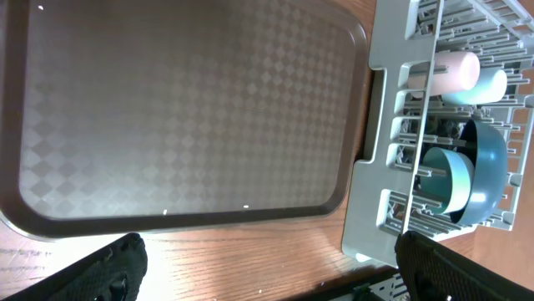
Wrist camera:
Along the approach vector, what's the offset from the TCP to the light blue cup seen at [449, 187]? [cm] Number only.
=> 29.0
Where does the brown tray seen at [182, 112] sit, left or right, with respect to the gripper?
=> left
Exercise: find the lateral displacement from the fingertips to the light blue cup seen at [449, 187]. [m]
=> right 0.288
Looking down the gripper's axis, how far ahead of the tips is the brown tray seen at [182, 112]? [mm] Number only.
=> 209
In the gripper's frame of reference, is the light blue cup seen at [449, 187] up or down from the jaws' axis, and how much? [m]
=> down 0.169
